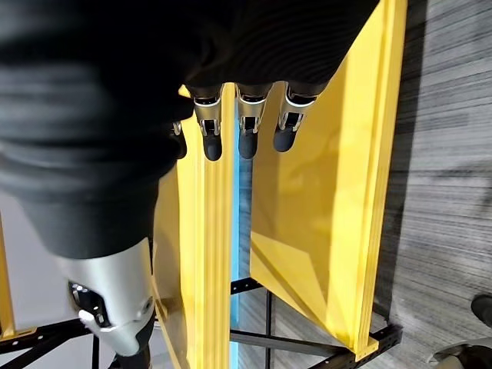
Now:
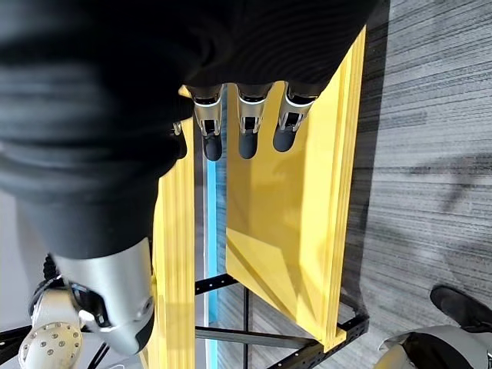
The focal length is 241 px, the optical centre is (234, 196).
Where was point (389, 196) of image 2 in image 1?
[426, 200]
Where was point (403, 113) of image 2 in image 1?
[442, 114]
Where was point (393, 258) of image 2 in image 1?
[430, 266]
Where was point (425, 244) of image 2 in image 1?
[465, 252]
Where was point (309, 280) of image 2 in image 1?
[340, 286]
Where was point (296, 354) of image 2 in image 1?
[326, 361]
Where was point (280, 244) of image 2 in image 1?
[308, 248]
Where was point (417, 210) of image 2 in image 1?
[457, 215]
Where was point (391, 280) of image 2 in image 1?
[428, 290]
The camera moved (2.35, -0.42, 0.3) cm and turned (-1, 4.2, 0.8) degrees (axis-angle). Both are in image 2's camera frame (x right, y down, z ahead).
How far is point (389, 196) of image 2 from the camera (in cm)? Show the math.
Match in image 1: (426, 200)
Lens distortion: small
With the camera's turn undone = (426, 200) rotated by (1, -4.2, -0.8) degrees = (399, 193)
Disparity in x = 399 - 389 = 10 px
Pixels from centre = 399 - 234 = 165 px
Depth = (focal length * move right - pixels from centre * move ahead) / disparity = (241 * 2.35 - 165 * 0.3) / 10 = (566.35 - 49.5) / 10 = 516.85 / 10 = 51.7 cm
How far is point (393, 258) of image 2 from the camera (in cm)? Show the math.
Match in image 1: (430, 266)
Lens distortion: small
With the camera's turn undone = (430, 266) rotated by (1, -4.2, -0.8) degrees = (402, 255)
Disparity in x = 402 - 393 = 9 px, too small to triangulate
Estimated depth: about 53.2 cm
